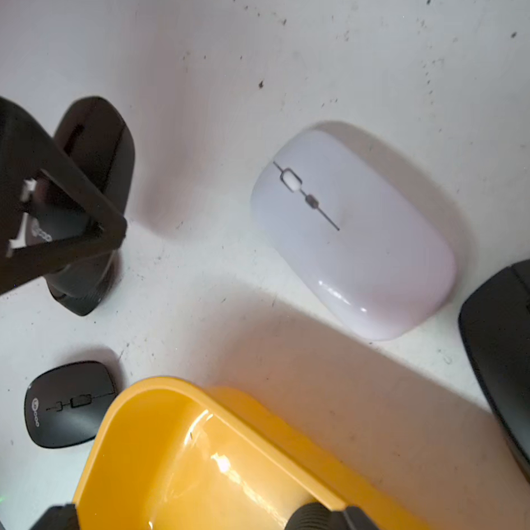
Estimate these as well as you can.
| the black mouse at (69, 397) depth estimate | 282 mm. |
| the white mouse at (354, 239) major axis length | 112 mm. |
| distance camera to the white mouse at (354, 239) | 184 mm. |
